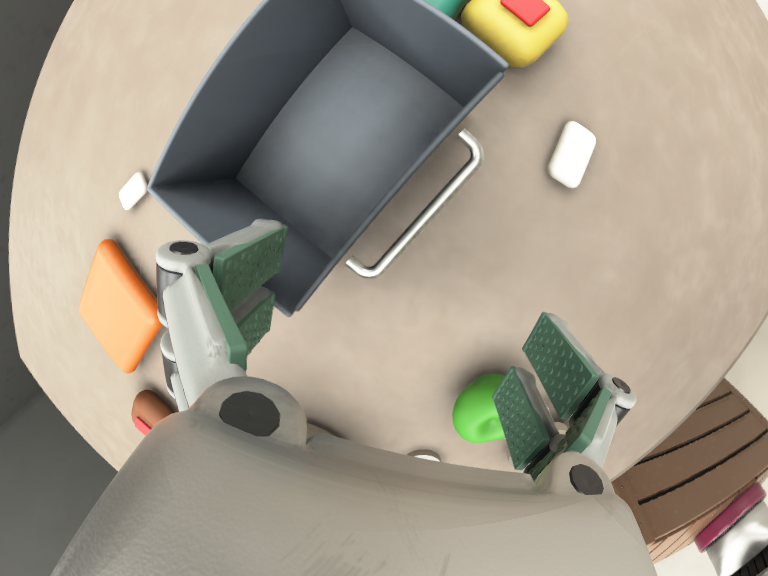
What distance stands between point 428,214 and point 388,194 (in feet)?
0.093

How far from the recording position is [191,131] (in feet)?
0.381

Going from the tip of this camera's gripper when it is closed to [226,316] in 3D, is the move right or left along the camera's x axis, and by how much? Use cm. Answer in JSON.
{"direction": "left", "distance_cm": 3.8}

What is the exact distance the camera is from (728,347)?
0.690 feet

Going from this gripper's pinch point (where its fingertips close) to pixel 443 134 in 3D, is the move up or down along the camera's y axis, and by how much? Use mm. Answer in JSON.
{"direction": "up", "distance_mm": 71}

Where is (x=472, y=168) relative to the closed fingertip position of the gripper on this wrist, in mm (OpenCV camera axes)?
(31, -67, -3)

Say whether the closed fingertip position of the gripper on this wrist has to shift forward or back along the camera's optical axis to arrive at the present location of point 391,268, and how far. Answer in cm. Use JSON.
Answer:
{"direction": "forward", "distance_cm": 8.9}

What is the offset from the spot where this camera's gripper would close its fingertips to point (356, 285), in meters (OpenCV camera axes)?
(-0.028, -0.017, 0.095)

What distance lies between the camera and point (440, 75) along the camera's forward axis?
0.145 m

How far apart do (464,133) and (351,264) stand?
0.261 ft

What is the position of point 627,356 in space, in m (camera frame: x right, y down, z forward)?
(0.230, 0.065, 0.225)

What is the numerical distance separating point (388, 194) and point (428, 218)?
0.029 m

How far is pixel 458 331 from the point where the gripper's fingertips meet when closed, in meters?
0.114

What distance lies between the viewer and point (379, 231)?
0.208 m

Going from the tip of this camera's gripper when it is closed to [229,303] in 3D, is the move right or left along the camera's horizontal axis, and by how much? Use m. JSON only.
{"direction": "left", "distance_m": 0.053}

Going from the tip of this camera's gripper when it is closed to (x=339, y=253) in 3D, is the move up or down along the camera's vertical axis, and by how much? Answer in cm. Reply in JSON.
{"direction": "up", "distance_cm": 2.9}

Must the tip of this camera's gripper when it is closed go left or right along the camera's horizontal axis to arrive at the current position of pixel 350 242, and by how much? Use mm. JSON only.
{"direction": "left", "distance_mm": 21}

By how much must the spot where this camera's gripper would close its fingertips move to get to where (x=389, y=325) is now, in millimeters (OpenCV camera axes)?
(-4, 13, 104)

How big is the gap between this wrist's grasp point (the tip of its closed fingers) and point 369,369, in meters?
0.132

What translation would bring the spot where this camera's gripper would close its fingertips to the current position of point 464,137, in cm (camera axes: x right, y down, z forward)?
(2.7, -8.0, -0.7)
